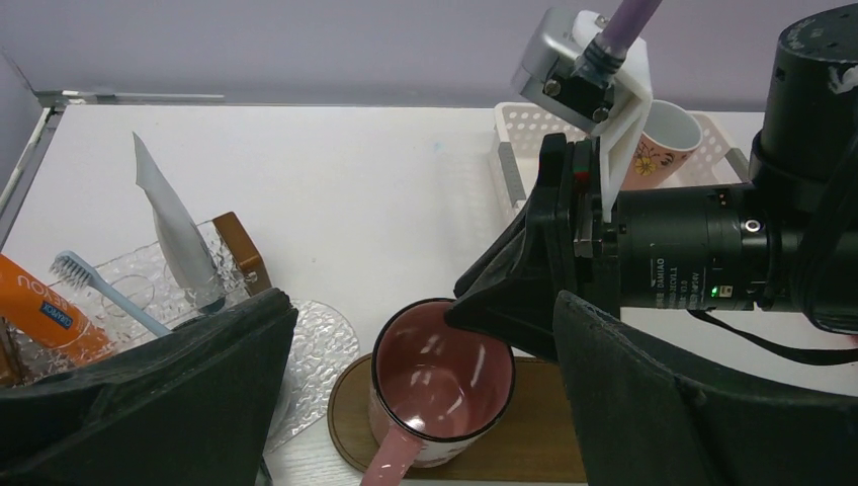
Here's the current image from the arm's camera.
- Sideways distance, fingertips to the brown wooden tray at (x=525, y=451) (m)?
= right 0.077
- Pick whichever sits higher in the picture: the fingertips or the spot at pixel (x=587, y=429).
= the fingertips
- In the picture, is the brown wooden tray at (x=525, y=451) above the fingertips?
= no
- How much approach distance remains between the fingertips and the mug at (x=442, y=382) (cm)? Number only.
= 4.9
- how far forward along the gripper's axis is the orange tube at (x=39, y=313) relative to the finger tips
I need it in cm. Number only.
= 6.1
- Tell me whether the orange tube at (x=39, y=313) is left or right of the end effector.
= left
